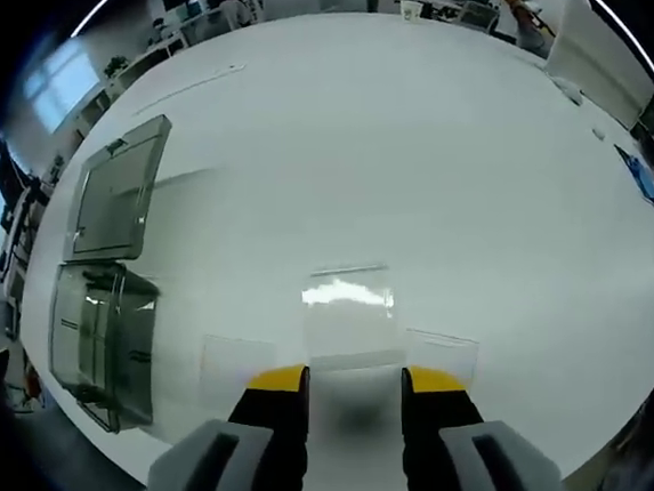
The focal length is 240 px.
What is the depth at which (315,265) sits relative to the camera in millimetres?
150

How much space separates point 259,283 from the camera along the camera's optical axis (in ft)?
0.486

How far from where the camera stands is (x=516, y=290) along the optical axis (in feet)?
0.411

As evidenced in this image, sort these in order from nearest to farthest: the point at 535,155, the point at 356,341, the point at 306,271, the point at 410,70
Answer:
the point at 356,341 < the point at 306,271 < the point at 535,155 < the point at 410,70

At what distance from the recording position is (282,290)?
145 mm

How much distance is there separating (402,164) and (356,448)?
20.2 centimetres

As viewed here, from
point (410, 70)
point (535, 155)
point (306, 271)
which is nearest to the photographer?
point (306, 271)

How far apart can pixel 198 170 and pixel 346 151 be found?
0.145 m

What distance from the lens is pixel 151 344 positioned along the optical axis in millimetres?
135

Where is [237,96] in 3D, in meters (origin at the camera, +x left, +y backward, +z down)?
(0.126, -0.269, -0.206)

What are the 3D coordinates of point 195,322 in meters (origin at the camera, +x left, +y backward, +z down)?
(0.091, -0.141, 0.051)

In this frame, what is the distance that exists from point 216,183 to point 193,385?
0.535 feet

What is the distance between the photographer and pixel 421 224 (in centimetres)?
15.5

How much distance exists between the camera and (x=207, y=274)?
155 millimetres

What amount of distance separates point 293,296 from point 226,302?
0.047m

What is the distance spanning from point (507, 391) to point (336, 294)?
0.130m

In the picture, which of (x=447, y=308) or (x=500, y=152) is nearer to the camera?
(x=447, y=308)

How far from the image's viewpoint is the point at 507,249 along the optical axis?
13.9 centimetres

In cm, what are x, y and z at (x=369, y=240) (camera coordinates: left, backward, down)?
(-2.7, -15.3, -0.3)

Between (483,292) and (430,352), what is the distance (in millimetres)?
53

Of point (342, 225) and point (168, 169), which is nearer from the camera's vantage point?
point (342, 225)

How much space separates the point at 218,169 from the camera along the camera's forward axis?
0.661 ft
